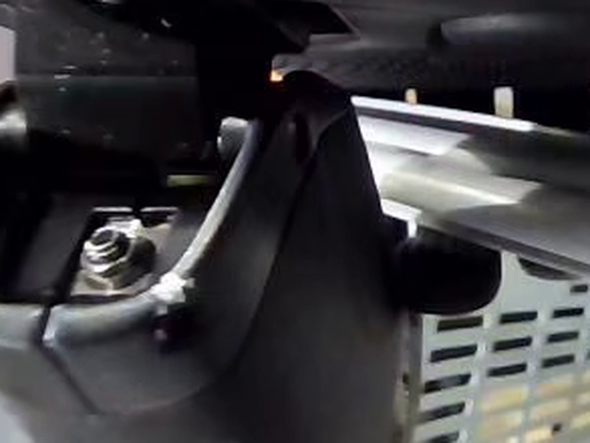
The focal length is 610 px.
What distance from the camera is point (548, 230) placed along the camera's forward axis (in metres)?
0.077

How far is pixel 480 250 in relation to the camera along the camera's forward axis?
92mm

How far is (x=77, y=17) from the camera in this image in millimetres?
63

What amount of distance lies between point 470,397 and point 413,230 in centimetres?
20.8

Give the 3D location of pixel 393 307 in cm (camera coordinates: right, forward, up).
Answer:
(1.4, 9.0, -1.3)

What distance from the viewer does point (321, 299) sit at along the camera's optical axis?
0.237 ft

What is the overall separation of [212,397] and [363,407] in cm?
2.7

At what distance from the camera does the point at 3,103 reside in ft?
0.243

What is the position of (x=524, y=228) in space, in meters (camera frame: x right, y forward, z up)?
(0.031, 0.080, -0.001)

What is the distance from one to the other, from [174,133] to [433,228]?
44 millimetres

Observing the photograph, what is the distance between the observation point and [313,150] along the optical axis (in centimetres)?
7.0

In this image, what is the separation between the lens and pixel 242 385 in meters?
0.065

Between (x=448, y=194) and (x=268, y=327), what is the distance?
1.53 inches

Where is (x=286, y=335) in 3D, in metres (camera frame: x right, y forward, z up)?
(-0.001, 0.068, -0.012)

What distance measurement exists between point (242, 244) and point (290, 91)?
19mm

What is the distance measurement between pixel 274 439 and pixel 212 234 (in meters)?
0.026

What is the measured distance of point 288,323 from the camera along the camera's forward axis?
68 millimetres

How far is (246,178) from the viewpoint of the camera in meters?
0.063
